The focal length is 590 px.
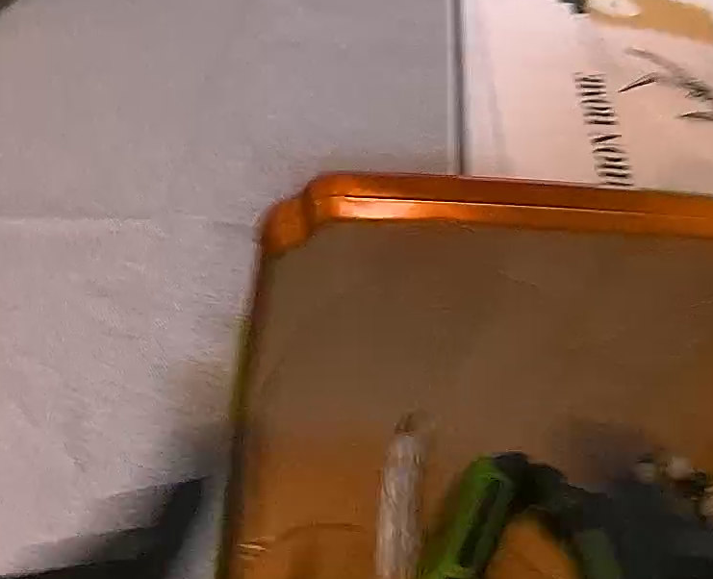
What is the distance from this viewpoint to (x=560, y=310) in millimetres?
219

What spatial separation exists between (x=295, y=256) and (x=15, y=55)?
0.913 ft

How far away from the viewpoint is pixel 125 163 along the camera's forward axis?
0.27 meters

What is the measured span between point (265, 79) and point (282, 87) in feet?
0.04

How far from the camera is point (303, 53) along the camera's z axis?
0.32 m

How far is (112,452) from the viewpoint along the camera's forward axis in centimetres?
19.3

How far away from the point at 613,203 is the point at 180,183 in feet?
0.63

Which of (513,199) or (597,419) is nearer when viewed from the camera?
(597,419)

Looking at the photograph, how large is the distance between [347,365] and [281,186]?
0.09 m

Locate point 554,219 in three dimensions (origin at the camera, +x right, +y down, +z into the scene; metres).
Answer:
(0.083, -0.029, 0.239)

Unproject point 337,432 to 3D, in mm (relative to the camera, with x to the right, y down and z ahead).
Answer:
(-7, 48, 196)

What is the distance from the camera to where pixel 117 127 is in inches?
11.29

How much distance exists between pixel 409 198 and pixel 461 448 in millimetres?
104

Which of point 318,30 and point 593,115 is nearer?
point 593,115

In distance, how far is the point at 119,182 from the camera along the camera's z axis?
264mm

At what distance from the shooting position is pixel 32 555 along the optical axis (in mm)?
171

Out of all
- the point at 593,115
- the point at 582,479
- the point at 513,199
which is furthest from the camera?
the point at 593,115

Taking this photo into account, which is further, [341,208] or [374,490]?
[341,208]

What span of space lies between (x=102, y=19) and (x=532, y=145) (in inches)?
11.72

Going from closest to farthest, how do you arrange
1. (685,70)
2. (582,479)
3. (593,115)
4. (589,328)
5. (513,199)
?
(582,479) → (589,328) → (513,199) → (593,115) → (685,70)

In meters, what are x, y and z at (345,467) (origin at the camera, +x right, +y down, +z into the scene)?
(-0.004, 0.059, 0.189)

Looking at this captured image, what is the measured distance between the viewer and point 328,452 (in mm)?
192

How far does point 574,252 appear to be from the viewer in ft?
0.77
